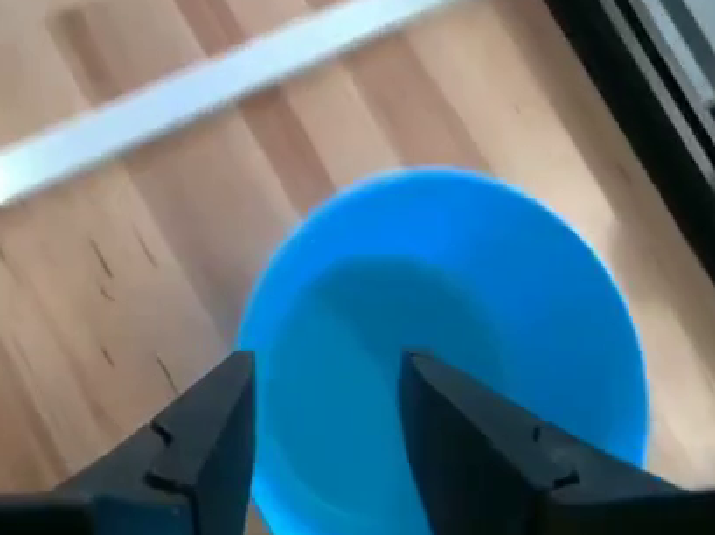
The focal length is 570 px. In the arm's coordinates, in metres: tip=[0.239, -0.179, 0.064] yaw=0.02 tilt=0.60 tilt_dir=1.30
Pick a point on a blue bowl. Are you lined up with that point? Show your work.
Blue bowl: at (434, 266)
Spot straight below the gripper: (267, 383)
Gap right in the image ≈ 0.053 m
Gap up in the image ≈ 0.038 m
Image right, in the arm's axes = (cos(yaw), sin(yaw)) = (cos(0.02), sin(0.02)) = (1.000, 0.020)
Image up, in the arm's axes = (-sin(yaw), cos(yaw)) = (-0.020, 1.000)
Move = gap right × image right + gap up × image up = 0.053 × (1.000, 0.020) + 0.038 × (-0.020, 1.000) = (0.052, 0.039) m
New position = tip + move = (0.239, -0.179) + (0.052, 0.039) = (0.291, -0.140) m
Distance to move = √(0.052² + 0.039²) = 0.065 m
Lined up (within 0.02 m)? 0.065 ≥ 0.02, so no
